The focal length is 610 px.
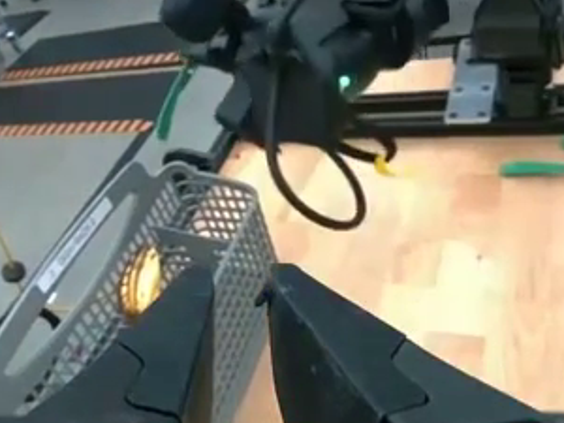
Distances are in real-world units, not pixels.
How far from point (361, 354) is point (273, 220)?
664mm

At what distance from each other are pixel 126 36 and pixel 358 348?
3.50 meters

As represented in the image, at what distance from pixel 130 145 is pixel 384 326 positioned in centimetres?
248.5

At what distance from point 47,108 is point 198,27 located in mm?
2774

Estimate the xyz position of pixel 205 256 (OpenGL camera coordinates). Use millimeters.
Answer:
(-74, -43, -578)

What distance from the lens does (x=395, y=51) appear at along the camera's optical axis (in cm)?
40.0

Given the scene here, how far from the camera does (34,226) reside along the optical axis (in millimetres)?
2223

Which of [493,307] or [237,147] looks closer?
[493,307]

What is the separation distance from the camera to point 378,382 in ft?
0.22

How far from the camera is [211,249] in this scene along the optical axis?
57.0 cm

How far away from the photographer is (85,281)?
501mm

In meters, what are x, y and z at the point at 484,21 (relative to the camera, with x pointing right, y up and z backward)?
(0.208, 0.200, -0.673)

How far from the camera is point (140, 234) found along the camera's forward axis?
54.3cm

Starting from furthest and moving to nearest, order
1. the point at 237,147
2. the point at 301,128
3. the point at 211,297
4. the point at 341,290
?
the point at 237,147
the point at 341,290
the point at 301,128
the point at 211,297

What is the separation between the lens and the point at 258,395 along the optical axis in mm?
565

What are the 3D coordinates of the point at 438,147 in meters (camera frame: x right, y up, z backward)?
(0.186, 0.078, -0.779)

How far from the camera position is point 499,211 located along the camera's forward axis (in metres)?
0.68

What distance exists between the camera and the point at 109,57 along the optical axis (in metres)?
3.16

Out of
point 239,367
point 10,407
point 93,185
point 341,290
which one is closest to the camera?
point 10,407

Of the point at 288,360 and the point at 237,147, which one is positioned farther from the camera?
the point at 237,147

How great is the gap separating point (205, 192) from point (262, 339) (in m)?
0.15

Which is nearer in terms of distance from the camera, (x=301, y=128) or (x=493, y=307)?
(x=301, y=128)

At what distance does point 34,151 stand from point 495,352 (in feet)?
8.15
